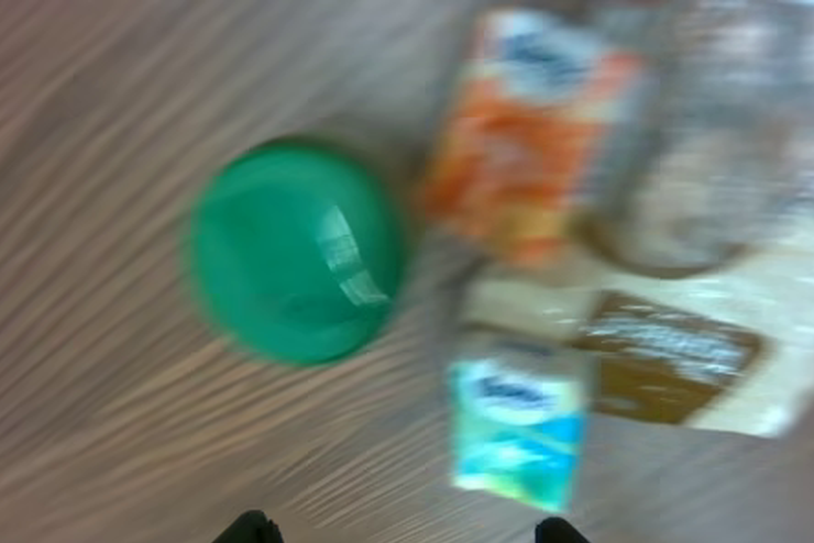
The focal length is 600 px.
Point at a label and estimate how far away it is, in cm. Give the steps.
Pixel: (675, 356)
Opposite edges: (575, 342), (730, 386)
Size in pixels = sqrt((730 - 575)^2 + (386 - 342)^2) = 161 px
True size ≈ 6.5 cm
Depth = focal length * true size / size in pixels = 600 * 6.5 / 161 = 24.2 cm
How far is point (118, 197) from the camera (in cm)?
25.2
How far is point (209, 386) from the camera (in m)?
0.29
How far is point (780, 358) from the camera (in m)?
0.22
